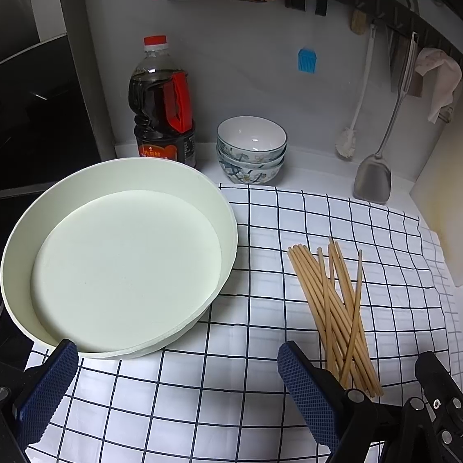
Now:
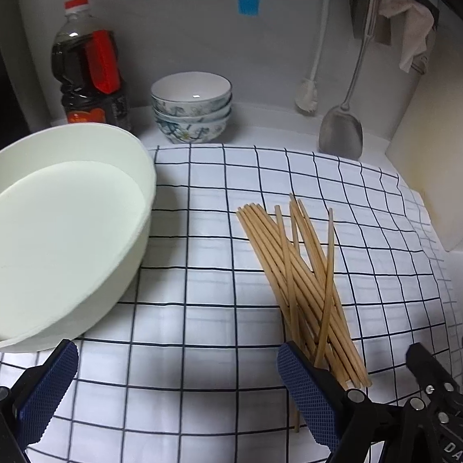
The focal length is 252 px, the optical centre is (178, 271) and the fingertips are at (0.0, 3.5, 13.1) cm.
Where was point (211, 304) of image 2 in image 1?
[268, 326]
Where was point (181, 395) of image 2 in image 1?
[244, 396]
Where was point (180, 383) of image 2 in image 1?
[243, 386]
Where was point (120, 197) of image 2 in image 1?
[193, 232]
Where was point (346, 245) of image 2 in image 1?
[371, 282]
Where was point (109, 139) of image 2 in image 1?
[185, 178]
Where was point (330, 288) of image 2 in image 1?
[356, 317]
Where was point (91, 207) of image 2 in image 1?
[170, 238]
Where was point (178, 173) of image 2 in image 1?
[239, 213]
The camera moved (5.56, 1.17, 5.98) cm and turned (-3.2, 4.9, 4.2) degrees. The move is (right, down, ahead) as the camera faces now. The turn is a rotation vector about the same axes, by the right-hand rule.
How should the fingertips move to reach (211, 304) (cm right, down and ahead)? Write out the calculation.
Same point in image 1: (268, 326)
Lens distortion: too large to triangulate
Estimated depth: about 23.3 cm
Right of the camera: about 3.2 cm
Down from the camera: about 3.1 cm
From the fingertips = (right, down, depth) - fingertips = (3.2, 3.1, 23.3) - (0.0, 3.5, 13.1) = (3.2, -0.4, 10.2) cm
Would closing now pinch that exact spot? no
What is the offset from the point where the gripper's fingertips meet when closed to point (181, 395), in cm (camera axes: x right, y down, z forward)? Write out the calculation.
Same point in image 1: (244, 396)
Lens distortion: too large to triangulate
Estimated depth: about 19.2 cm
Right of the camera: about 0.3 cm
Down from the camera: about 10.3 cm
From the fingertips = (right, down, depth) - fingertips = (0.3, 10.3, 19.2) - (0.0, 3.5, 13.1) = (0.3, 6.8, 6.1) cm
Would closing now pinch that exact spot? no
